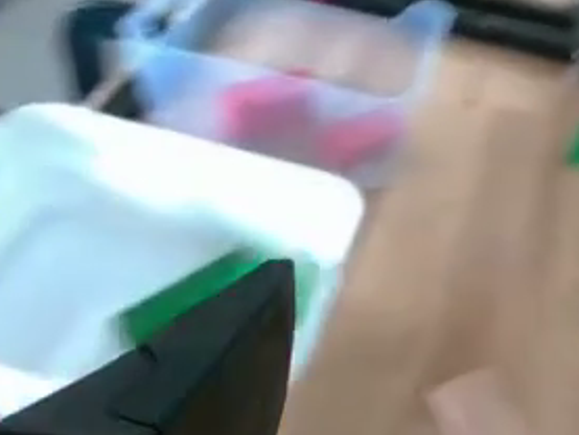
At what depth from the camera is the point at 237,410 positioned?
0.078 metres

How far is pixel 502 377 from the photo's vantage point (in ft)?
1.170

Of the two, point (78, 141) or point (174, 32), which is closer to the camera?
point (78, 141)

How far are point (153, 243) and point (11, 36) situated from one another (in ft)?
6.700

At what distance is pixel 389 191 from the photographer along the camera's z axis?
45.5 cm

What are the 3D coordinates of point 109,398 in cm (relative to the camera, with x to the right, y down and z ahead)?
(-1.6, 1.7, 6.7)

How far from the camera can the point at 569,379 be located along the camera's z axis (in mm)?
355

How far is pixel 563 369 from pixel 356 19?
367 millimetres

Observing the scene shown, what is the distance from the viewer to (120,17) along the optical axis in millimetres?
521

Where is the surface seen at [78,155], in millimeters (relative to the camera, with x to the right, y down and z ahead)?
(-116, -35, 398)

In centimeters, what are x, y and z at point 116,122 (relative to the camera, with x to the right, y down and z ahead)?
(-9.1, -5.1, 37.6)

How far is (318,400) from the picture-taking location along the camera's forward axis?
1.146ft

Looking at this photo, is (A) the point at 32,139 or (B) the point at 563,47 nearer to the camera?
(A) the point at 32,139

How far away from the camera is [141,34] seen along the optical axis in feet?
1.473

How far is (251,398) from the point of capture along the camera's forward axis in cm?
8.3

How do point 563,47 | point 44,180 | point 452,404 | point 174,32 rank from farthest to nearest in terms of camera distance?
point 563,47, point 174,32, point 44,180, point 452,404

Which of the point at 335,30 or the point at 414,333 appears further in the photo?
the point at 335,30

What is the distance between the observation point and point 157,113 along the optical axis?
48.3 cm

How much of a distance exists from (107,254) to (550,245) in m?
0.272

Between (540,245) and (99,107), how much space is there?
31.9 cm

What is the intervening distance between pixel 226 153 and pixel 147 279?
90mm

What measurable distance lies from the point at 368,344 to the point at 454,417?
0.062 metres

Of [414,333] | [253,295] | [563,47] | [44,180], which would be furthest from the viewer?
[563,47]
